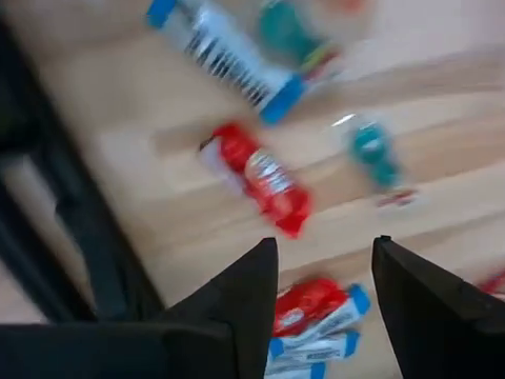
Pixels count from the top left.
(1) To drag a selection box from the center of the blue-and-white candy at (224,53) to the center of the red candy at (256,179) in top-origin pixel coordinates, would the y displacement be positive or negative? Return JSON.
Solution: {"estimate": "positive"}
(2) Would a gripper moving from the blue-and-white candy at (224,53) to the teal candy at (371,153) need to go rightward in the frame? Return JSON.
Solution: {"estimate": "yes"}
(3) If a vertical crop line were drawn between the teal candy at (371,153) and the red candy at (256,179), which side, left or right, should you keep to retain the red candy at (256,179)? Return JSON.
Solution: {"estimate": "left"}
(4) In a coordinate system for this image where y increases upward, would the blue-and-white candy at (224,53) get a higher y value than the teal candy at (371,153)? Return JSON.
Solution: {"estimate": "yes"}
